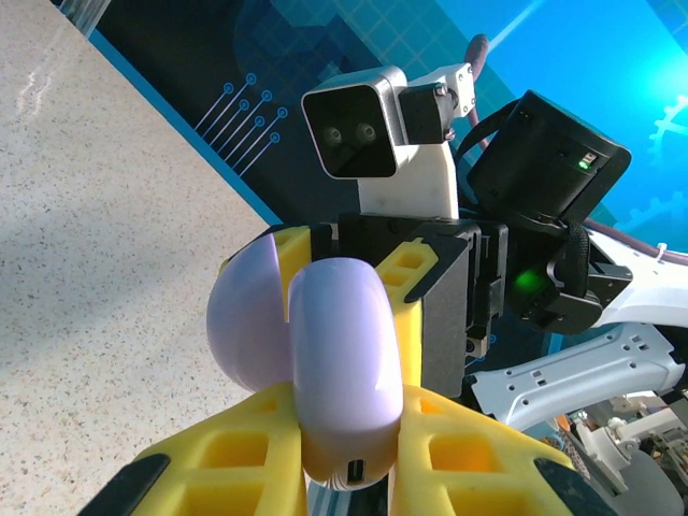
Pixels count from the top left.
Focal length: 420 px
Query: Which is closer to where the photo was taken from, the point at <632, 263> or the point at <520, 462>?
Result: Closer: the point at <520, 462>
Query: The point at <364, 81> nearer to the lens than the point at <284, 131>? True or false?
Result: True.
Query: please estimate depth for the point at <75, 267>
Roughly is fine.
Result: Close to 14 inches.
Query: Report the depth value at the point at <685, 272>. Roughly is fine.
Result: 13 inches from the camera.
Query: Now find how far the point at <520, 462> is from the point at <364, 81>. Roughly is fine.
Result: Around 6 inches, point to point.
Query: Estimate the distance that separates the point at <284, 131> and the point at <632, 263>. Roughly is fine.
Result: I'd say 22 inches.
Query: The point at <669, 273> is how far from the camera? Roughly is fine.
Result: 12 inches.
